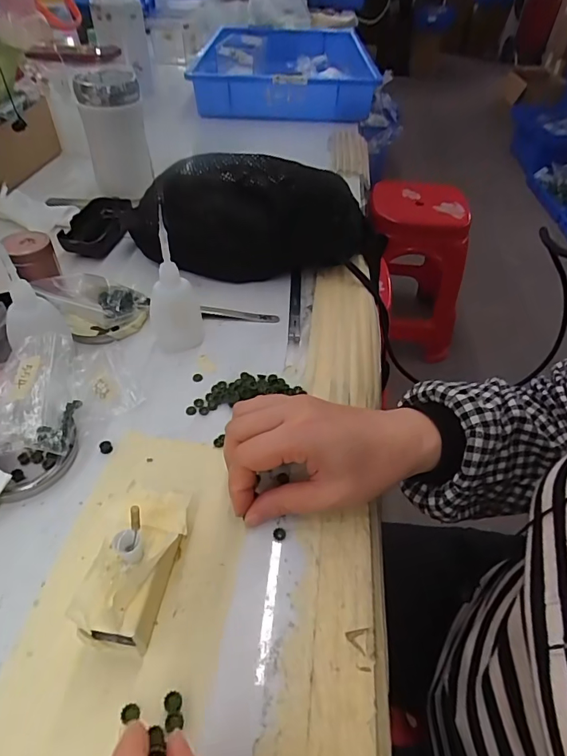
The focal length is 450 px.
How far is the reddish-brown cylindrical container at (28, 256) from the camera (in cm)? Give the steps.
Endpoints: (22, 230), (39, 280)
True span ≈ 4.9 cm
Apparent span = sqrt((39 - 22)^2 + (280 - 230)^2) = 53 px
Depth = focal length * true span / apparent span = 450 * 4.9 / 53 = 41.6 cm
